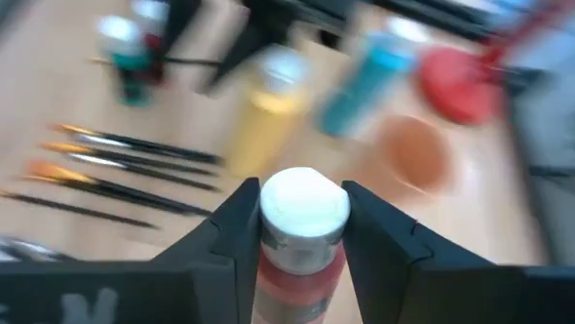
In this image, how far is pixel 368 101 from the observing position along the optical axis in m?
0.349

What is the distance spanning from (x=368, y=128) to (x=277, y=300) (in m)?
0.375

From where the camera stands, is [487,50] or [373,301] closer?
[373,301]

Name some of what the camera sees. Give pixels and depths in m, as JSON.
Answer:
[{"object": "white cap", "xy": [299, 253], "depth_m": 0.090}]

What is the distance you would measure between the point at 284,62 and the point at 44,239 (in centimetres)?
26.1

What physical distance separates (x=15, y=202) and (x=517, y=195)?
62.7cm

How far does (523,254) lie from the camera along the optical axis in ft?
1.430

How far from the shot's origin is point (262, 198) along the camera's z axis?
3.64 inches

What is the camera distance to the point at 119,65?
0.970 feet

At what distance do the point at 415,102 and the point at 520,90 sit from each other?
0.236 m

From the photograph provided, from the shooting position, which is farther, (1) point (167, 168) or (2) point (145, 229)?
(1) point (167, 168)

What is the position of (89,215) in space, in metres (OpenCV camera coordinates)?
(-0.188, 0.050, 0.292)

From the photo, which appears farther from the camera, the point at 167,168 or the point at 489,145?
the point at 489,145

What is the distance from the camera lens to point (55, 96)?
1.086ft

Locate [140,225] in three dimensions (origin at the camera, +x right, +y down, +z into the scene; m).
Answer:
(-0.143, 0.062, 0.303)

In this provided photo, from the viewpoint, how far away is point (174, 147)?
34.6 centimetres

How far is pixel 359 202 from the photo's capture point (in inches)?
3.48

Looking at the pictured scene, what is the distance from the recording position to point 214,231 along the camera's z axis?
69mm
